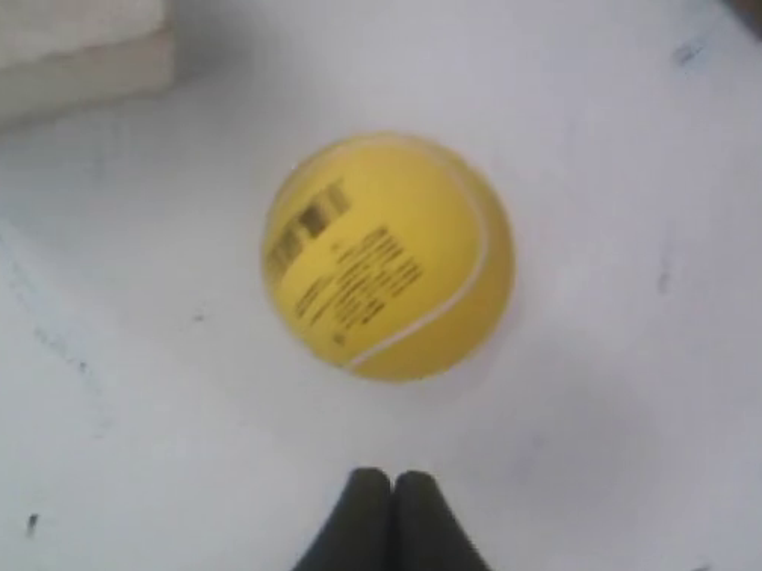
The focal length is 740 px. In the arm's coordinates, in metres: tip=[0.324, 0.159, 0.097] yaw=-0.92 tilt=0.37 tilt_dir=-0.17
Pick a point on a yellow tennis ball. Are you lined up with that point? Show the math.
Yellow tennis ball: at (389, 254)
Going straight down, the gripper lands at: (296, 408)
Offset right in the picture: about 0.009 m
Offset up in the picture: about 0.043 m
Picture right, in the arm's axes = (cos(yaw), sin(yaw)) = (cos(-0.92), sin(-0.92)) = (0.606, -0.796)
Picture up, in the arm's axes = (-sin(yaw), cos(yaw)) = (0.796, 0.606)
Move = offset right * picture right + offset up * picture up = 0.009 * (0.606, -0.796) + 0.043 * (0.796, 0.606) = (0.040, 0.019) m
Target = tip + move = (0.324, 0.159) + (0.040, 0.019) = (0.364, 0.178) m
Length of the move = sqrt(0.040^2 + 0.019^2) = 0.044 m
Lined up (within 0.02 m)? 0.044 >= 0.02, so no
